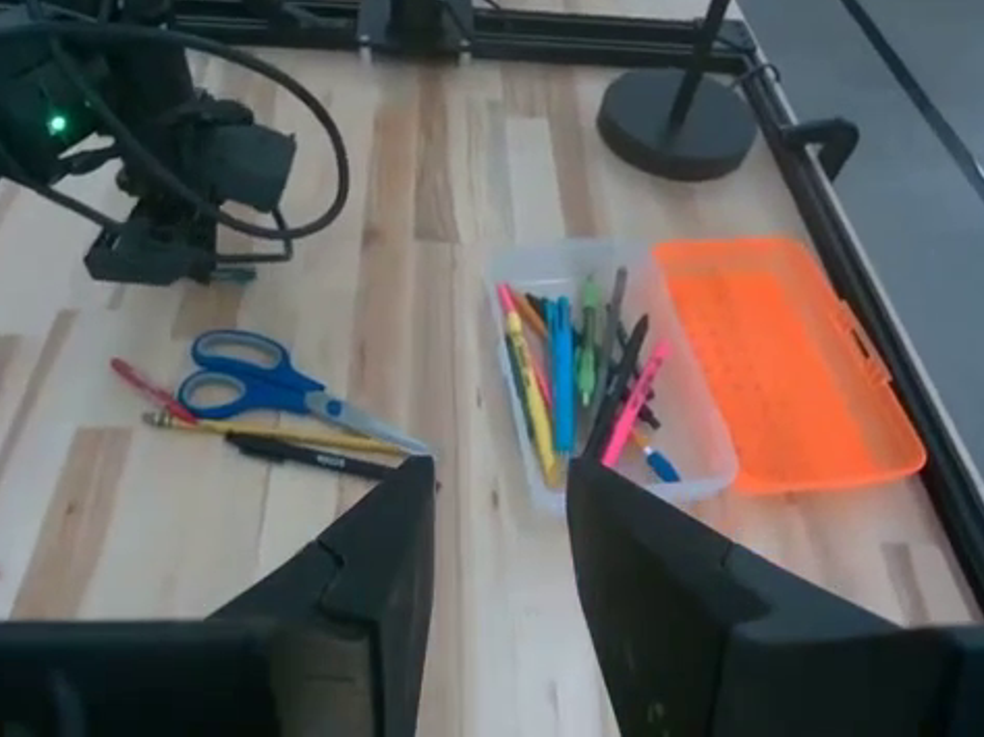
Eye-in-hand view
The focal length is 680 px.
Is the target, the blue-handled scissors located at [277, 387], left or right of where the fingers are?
left
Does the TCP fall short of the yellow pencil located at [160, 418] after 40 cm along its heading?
No
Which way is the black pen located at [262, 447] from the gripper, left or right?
left
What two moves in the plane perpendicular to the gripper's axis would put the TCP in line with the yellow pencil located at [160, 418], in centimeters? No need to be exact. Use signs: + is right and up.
-20, -13
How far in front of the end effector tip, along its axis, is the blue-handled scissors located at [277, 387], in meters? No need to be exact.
0.34
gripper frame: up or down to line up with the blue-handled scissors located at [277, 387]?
down
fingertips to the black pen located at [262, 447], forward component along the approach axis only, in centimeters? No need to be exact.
30
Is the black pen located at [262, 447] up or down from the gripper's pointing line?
down
